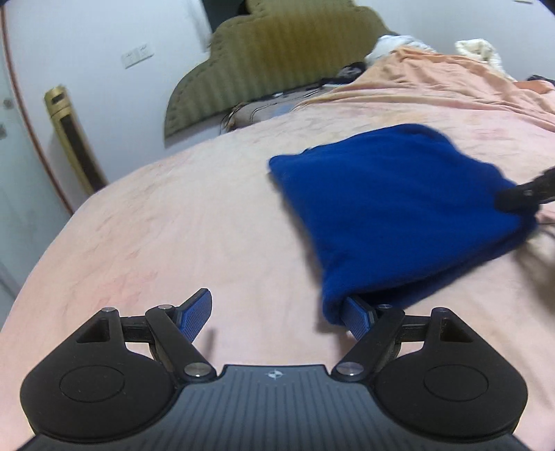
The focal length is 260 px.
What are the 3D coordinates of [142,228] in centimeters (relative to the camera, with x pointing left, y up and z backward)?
(20.3, 0.8, -36.2)

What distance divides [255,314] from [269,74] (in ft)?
5.07

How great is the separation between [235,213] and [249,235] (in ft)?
0.19

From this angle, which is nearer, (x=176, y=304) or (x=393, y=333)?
(x=393, y=333)

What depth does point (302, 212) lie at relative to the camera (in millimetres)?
223

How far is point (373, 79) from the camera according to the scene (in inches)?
28.06

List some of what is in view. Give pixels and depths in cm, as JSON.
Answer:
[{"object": "olive padded headboard", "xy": [277, 62], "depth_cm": 133.9}, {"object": "folded blue garment", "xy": [392, 205], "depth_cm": 18.9}, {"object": "pink bed sheet", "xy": [180, 222], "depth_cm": 33.9}]

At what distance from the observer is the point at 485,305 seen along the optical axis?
12.9cm

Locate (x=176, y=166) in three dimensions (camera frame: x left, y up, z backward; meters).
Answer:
(0.236, 0.161, -0.580)

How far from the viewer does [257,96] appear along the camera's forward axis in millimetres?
1396

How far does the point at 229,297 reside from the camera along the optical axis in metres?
0.21

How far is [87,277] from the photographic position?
0.961ft

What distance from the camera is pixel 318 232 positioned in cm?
19.1

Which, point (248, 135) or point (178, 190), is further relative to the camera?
point (248, 135)

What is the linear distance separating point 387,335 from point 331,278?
74mm

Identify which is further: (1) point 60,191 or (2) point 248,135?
(1) point 60,191

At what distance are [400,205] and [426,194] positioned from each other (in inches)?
1.25

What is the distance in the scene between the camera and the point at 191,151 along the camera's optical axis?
2.146 feet
